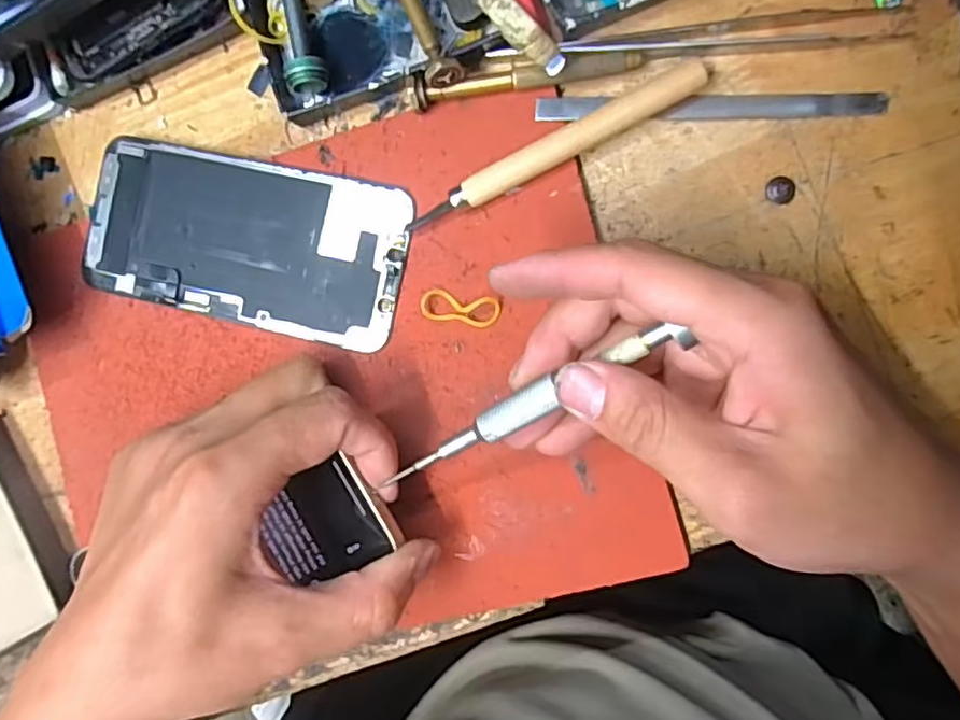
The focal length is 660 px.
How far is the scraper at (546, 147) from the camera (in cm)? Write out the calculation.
Edge pixels: (406, 228), (709, 67)
Real span ≈ 13.3 cm
Span in the image = √((709 − 406)² + (228 − 67)²) = 343 px
Distance = focal length × real span ÷ span in the image = 660 × 13.3 ÷ 343 = 25.6 cm
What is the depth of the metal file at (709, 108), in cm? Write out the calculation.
Edge pixels: (536, 110), (887, 106)
Real span ≈ 13.6 cm
Span in the image = √((887 − 536)² + (110 − 106)²) = 351 px
Distance = focal length × real span ÷ span in the image = 660 × 13.6 ÷ 351 = 25.6 cm
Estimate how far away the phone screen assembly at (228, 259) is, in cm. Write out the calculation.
Edge pixels: (91, 208), (404, 271)
Real span ≈ 13.4 cm
Span in the image = √((404 − 91)² + (271 − 208)²) = 319 px
Distance = focal length × real span ÷ span in the image = 660 × 13.4 ÷ 319 = 27.7 cm
